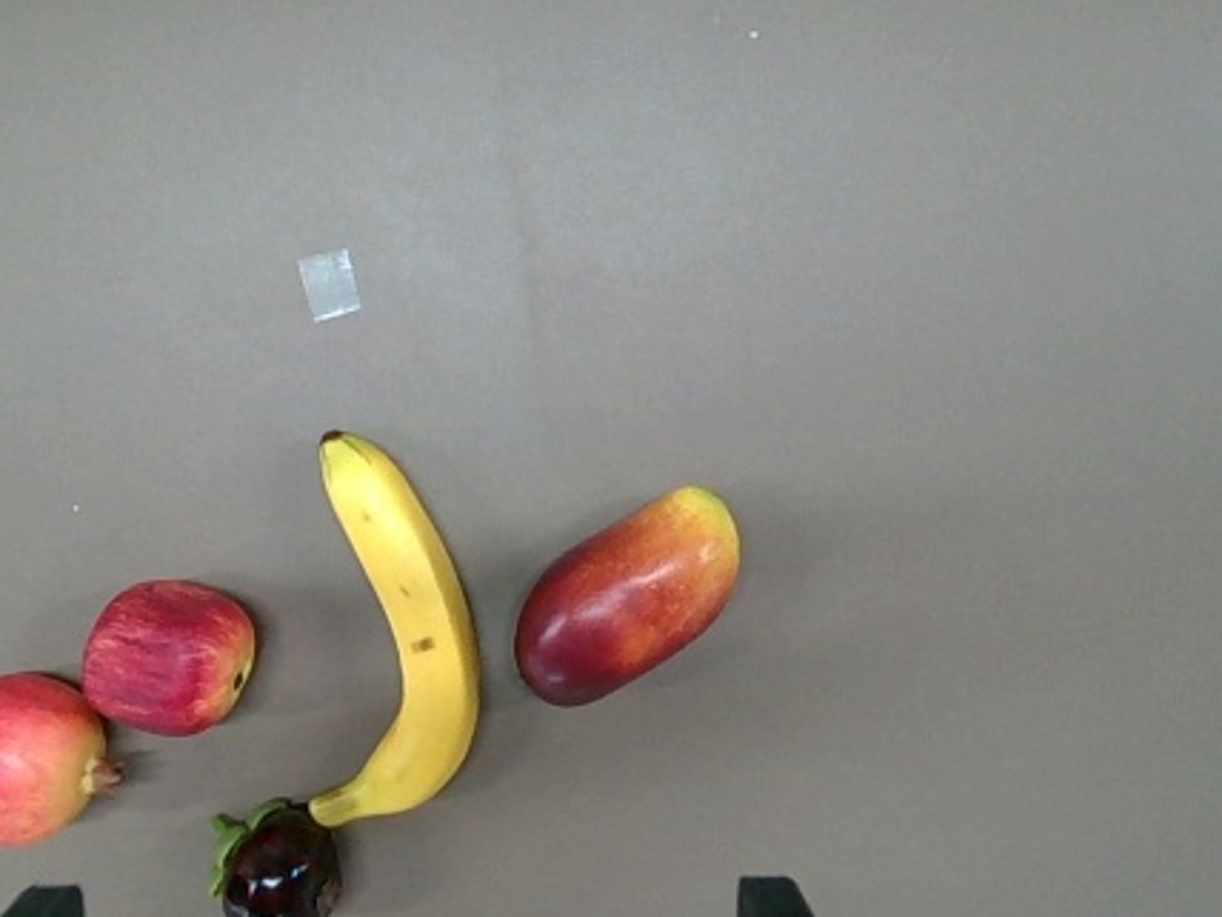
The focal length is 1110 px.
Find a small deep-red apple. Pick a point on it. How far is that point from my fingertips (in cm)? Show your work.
Where the fingertips would meet: at (419, 908), depth ≈ 16.4 cm
Small deep-red apple: at (172, 649), depth ≈ 49.0 cm
Ahead = object depth - fingertip depth = 49.0 - 16.4 = 32.6 cm
Right of the fingertips ≈ -13.0 cm
Down from the fingertips ≈ 0.9 cm
Distance = sqrt(ahead^2 + right^2 + down^2) = sqrt(32.6^2 + (-13.0)^2 + 0.9^2) = 35.1 cm
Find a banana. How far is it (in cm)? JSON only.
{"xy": [386, 527], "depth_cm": 50.5}
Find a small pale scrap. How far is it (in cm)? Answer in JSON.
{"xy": [329, 284], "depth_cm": 53.0}
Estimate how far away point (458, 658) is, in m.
0.513
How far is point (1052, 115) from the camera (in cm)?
51.7
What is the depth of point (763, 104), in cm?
51.7
